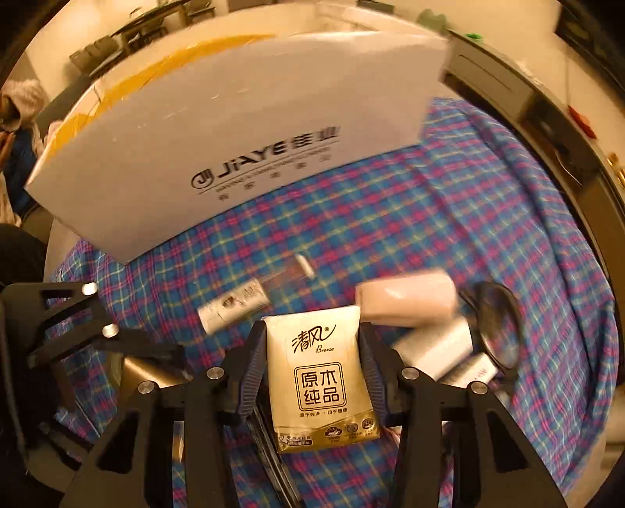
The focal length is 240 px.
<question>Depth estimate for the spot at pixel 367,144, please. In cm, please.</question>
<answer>18.8 centimeters</answer>
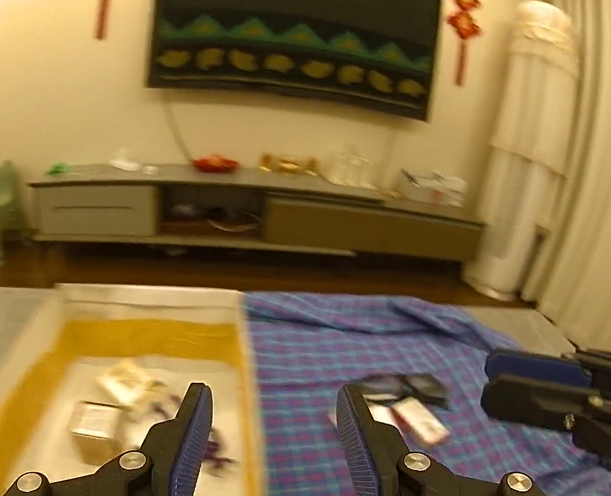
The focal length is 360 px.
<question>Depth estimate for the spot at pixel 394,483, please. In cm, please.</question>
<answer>8.0 centimeters</answer>
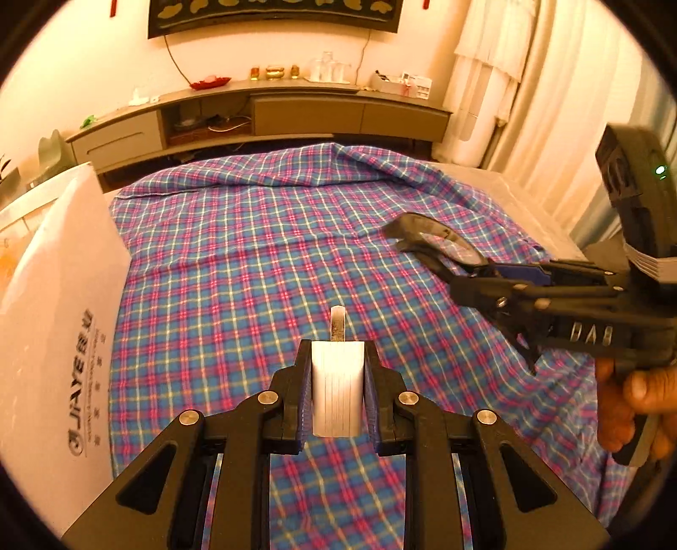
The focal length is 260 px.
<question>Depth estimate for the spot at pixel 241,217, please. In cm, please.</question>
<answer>27.8 centimeters</answer>
